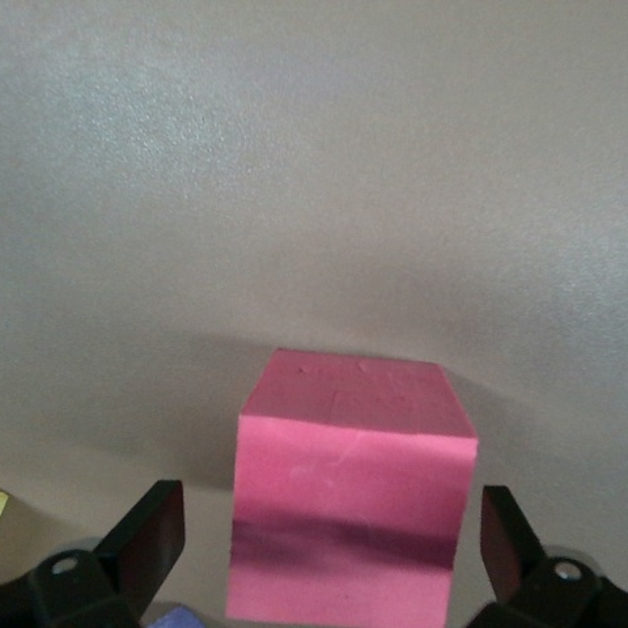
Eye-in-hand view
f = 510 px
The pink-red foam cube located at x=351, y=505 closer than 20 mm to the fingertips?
no
